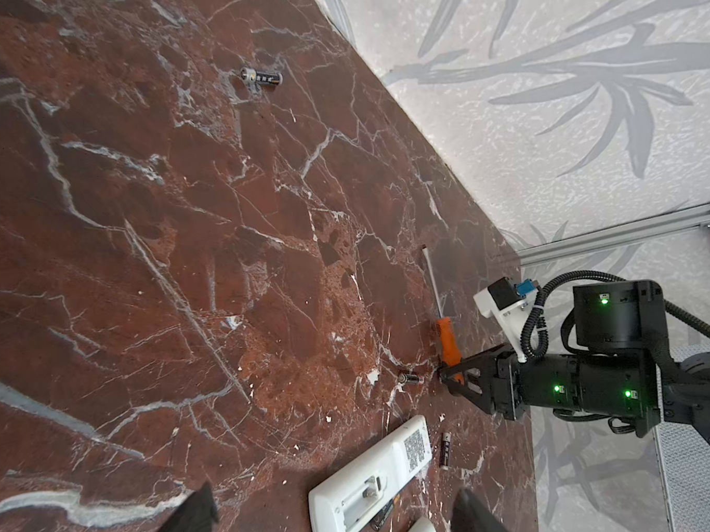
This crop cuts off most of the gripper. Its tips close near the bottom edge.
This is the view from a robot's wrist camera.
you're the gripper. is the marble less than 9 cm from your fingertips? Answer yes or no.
No
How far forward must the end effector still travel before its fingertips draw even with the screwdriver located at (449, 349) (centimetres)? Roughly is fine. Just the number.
34
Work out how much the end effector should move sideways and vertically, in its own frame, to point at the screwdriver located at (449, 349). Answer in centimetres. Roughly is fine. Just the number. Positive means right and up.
[17, -17]
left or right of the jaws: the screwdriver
right
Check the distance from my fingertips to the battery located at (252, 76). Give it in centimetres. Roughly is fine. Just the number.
32
